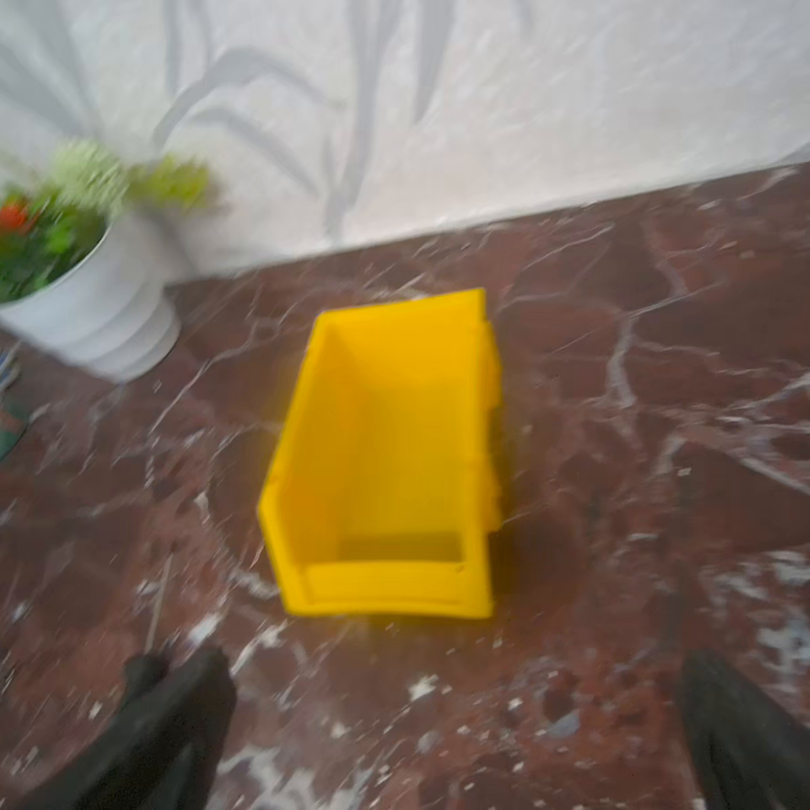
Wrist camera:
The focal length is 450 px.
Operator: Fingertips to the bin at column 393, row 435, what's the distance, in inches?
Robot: Distance is 10.1 in.
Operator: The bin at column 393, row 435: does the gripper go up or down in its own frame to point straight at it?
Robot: It's down in the gripper's frame.
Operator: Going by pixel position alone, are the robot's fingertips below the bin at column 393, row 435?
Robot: Yes.
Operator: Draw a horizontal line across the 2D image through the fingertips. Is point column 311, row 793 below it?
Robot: Yes.
